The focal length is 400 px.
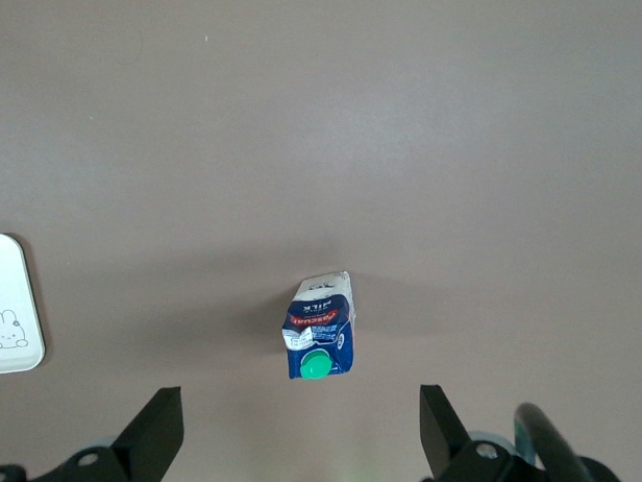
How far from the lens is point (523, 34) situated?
1.832 feet

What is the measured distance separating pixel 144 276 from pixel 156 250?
0.046 metres

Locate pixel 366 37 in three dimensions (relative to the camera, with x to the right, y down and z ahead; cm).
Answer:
(6.4, -28.5, 56.4)

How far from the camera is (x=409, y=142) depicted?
22.98 inches

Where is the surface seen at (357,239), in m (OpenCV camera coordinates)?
(0.056, -0.002, 0.607)

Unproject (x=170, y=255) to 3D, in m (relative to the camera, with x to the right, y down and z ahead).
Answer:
(-0.229, 0.022, 0.616)

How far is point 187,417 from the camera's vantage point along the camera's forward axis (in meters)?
0.656

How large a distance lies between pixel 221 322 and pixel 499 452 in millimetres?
573

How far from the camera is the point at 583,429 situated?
0.646 meters

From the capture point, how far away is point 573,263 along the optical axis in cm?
60.5

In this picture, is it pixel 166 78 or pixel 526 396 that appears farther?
pixel 526 396

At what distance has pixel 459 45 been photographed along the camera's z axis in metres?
0.562

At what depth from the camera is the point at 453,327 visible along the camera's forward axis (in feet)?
2.047

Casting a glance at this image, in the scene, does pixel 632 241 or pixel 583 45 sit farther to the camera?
pixel 632 241

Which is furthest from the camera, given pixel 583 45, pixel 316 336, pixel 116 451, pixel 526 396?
pixel 526 396

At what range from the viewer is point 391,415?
2.128 ft

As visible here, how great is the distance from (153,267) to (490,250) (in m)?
0.513

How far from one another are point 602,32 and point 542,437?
1.969 ft

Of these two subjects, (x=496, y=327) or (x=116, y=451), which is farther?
(x=496, y=327)

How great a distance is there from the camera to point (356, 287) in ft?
2.027

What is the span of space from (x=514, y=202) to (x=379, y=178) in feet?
0.670

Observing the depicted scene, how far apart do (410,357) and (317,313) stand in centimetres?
25.0

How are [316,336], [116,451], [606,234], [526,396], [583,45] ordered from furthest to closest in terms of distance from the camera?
[526,396] → [606,234] → [583,45] → [316,336] → [116,451]
